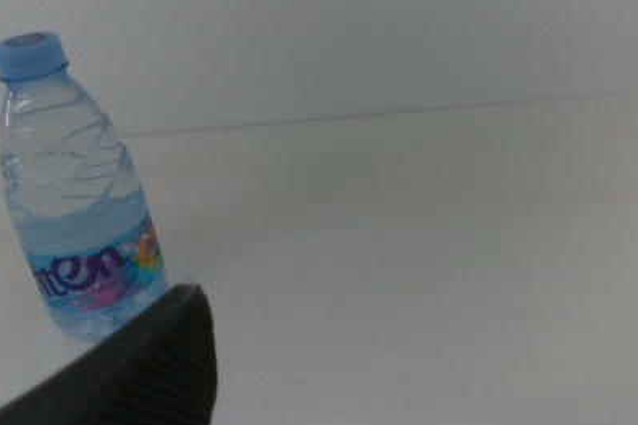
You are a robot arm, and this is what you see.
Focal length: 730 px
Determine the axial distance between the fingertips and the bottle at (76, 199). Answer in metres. 0.232 m
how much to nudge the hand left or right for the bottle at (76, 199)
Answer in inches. 6.6 in left
